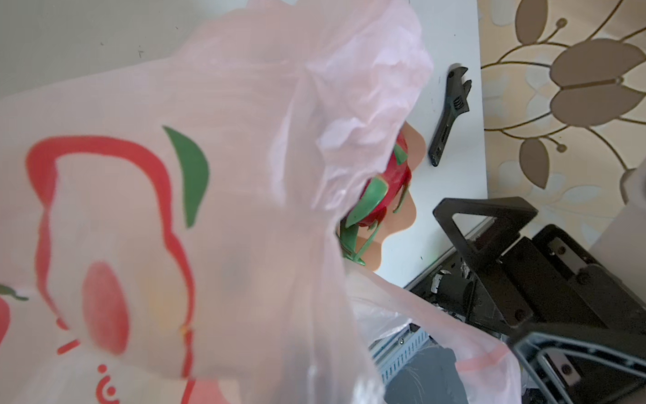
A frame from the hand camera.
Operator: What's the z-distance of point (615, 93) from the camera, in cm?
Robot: 57.4 centimetres, roughly.
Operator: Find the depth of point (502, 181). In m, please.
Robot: Depth: 0.767 metres.
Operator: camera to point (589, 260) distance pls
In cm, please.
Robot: About 21.4 centimetres.
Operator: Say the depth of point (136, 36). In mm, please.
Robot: It's 252 millimetres away.
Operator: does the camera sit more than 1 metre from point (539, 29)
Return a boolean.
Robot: False
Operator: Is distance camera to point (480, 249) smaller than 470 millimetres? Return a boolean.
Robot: True
